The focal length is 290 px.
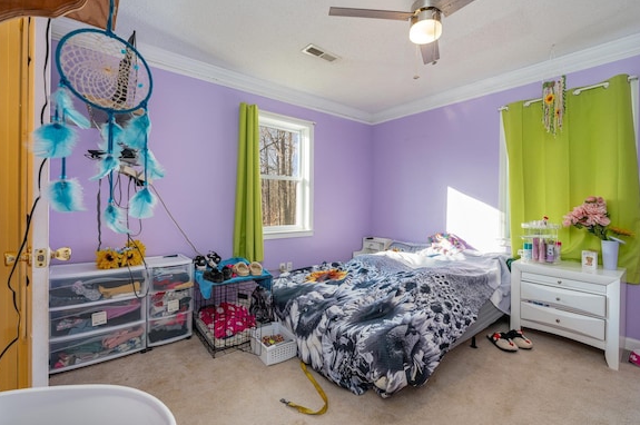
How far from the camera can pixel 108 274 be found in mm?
2207

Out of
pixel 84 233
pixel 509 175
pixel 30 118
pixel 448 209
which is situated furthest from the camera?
pixel 448 209

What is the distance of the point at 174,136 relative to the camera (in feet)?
9.26

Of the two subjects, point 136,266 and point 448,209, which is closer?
point 136,266

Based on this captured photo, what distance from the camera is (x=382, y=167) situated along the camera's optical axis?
4.42 meters

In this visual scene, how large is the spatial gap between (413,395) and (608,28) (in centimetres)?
311

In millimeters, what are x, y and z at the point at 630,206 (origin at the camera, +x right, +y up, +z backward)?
(2546, 53, -2364)

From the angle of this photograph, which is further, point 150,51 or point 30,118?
point 150,51

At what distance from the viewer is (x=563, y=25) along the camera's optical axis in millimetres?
2203

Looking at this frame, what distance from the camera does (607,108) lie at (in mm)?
2461

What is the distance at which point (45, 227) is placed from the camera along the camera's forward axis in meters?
1.23

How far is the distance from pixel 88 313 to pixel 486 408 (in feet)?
8.83

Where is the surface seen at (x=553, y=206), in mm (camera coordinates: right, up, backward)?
(2232, 62, -2763)

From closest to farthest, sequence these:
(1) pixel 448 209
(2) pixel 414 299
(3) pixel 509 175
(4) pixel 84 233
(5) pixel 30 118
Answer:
(5) pixel 30 118, (2) pixel 414 299, (4) pixel 84 233, (3) pixel 509 175, (1) pixel 448 209

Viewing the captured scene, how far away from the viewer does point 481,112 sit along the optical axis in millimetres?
3298

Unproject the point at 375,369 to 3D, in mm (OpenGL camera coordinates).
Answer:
(309, -867, -1629)

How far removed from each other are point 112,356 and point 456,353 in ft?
8.63

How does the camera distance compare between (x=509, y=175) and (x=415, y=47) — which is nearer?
(x=415, y=47)

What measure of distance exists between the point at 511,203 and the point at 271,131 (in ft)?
9.35

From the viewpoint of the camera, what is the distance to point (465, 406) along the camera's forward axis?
1737 mm

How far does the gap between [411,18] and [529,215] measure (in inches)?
91.2

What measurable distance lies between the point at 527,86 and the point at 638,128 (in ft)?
3.25

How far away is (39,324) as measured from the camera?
123cm
